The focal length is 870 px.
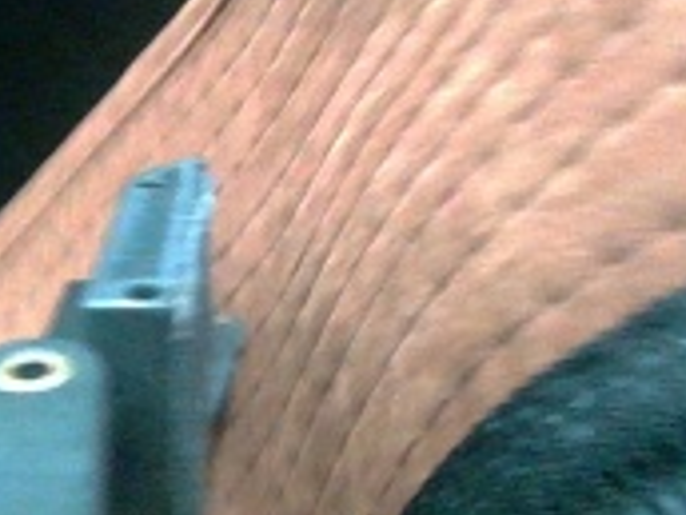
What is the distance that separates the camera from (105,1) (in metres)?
1.225

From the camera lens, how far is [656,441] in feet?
0.295

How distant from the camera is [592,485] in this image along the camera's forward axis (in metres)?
0.092

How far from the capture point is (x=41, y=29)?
1.273 meters

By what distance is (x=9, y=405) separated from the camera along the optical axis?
0.234ft

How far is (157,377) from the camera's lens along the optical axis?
8.6 centimetres

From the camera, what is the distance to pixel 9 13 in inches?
49.80

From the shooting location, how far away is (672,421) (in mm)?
90
